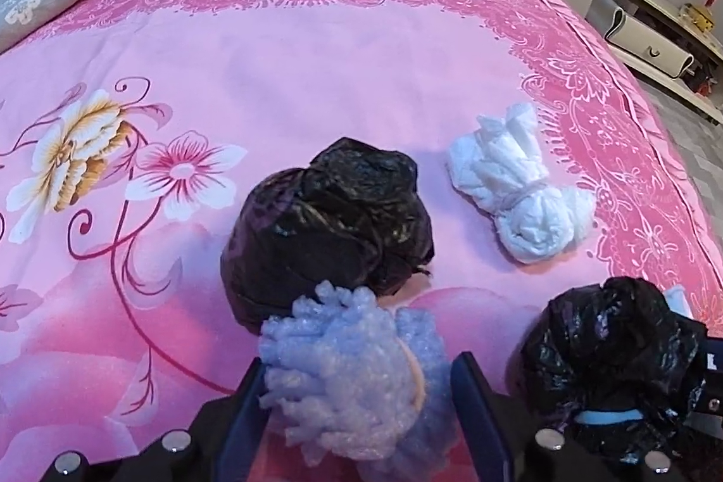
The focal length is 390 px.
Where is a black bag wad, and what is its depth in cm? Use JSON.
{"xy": [330, 230], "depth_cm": 10.6}
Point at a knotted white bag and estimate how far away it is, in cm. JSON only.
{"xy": [520, 198], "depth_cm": 16.2}
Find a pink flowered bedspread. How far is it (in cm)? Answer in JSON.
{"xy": [299, 78], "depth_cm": 22.4}
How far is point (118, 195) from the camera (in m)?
0.165
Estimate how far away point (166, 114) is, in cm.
19.7
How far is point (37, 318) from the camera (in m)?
0.129
